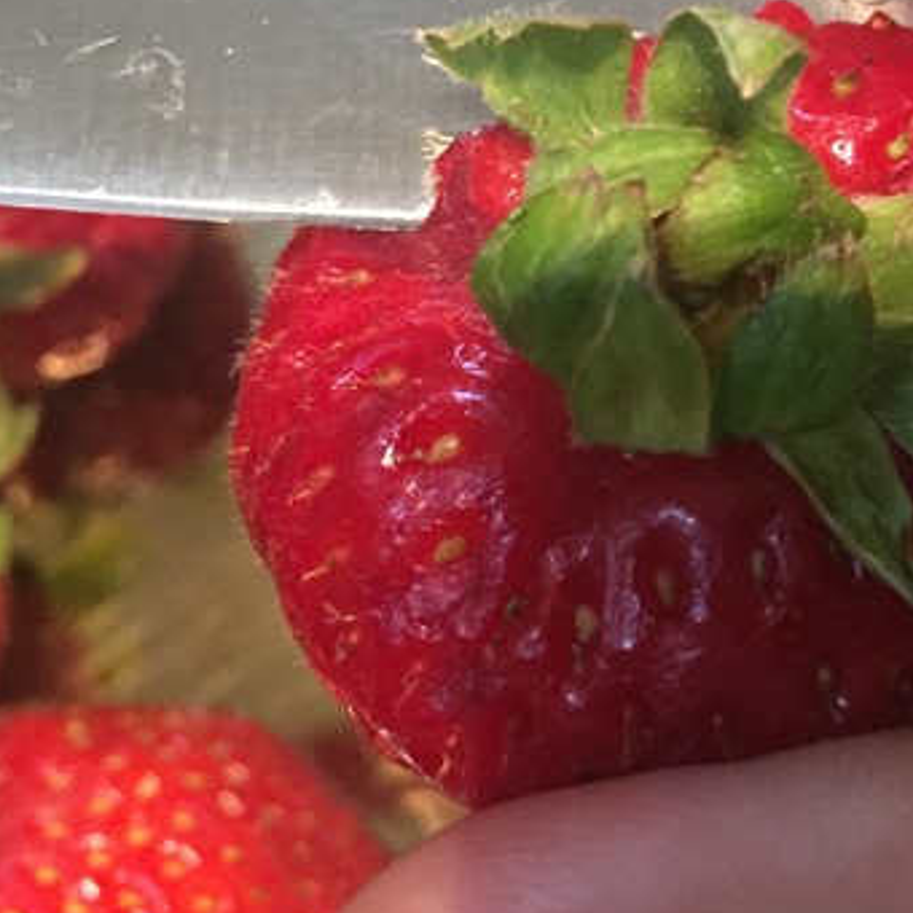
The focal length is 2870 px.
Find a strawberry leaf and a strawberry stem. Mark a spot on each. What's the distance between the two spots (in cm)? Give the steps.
Strawberry leaf: pixel (597, 315), depth ≈ 13.3 cm
Strawberry stem: pixel (753, 277), depth ≈ 13.8 cm
Offset across the image ≈ 0.7 cm
Depth offset = 13.8 − 13.3 = 0.5 cm
Total distance = √(offset across the image² + depth offset²) = √(0.7² + 0.5²) = 0.9 cm
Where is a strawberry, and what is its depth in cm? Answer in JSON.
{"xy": [691, 404], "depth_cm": 13.4}
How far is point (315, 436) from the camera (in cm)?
14.7
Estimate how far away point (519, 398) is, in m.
0.144
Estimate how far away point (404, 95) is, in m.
0.172
